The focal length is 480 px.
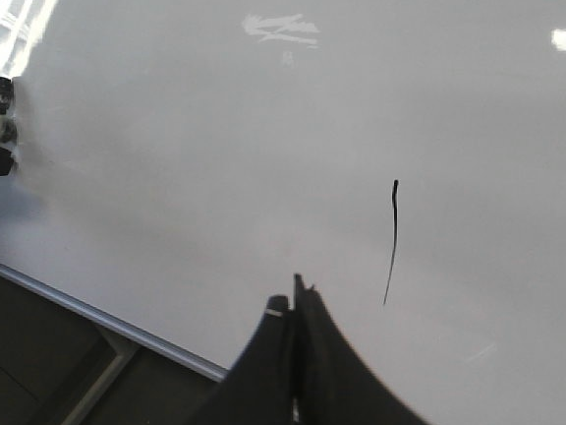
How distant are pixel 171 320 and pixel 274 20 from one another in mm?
307

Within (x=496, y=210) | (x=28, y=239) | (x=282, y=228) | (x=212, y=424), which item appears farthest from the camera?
(x=28, y=239)

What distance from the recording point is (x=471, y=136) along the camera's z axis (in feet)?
1.032

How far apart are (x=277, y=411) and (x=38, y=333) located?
1.108 m

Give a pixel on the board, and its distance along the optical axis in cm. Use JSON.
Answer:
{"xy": [174, 121], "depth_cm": 44.2}

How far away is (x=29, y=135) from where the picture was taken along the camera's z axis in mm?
549

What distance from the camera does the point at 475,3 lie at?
300 millimetres

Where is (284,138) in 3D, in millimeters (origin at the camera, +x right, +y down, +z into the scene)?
(1, -60, 387)

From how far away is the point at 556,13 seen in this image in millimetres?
279

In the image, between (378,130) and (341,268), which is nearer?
(378,130)

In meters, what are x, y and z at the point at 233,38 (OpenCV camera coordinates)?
(-0.041, -0.142, 0.395)

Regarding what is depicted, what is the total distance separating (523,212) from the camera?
30.6 centimetres

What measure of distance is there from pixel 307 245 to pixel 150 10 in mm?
252

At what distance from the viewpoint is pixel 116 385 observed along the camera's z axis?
120.1cm

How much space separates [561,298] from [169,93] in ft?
1.138

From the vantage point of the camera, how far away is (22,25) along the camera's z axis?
1.705 ft

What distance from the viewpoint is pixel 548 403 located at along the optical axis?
1.047 ft

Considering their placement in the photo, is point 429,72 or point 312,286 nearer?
point 429,72
